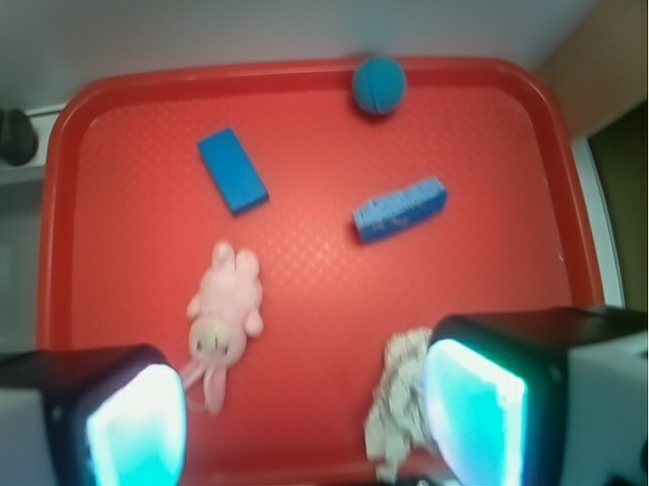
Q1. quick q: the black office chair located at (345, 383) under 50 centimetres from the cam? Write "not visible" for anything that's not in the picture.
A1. not visible

Q2. Depth of point (430, 312) from the viewer? Use centimetres. No need to be exact.
A2. Approx. 24 centimetres

Q3. Find a crumpled white cloth. Give the pixel, then the depth in centimetres. Write "not visible" for anything that's not in the picture.
A3. (399, 406), 20 centimetres

Q4. What's the spatial distance between the teal knitted ball located at (379, 85) and point (53, 105)? Use centimetres. No need to be exact. Write "not visible" for anything that's not in the picture.
A4. Approx. 27 centimetres

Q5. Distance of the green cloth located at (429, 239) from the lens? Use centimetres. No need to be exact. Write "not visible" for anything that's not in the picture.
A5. not visible

